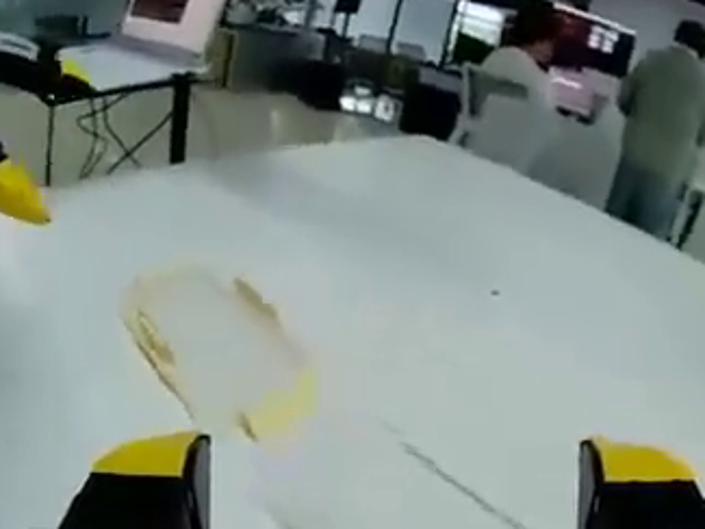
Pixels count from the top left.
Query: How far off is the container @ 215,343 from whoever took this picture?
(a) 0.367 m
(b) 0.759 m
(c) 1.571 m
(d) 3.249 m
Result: (a)
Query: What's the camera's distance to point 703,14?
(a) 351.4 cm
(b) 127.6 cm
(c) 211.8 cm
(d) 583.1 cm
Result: (a)
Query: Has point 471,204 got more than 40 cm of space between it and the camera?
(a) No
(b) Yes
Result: (b)
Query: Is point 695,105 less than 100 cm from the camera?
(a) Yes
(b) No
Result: (b)
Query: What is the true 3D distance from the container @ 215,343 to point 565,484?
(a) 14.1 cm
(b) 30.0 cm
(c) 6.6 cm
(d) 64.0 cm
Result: (b)
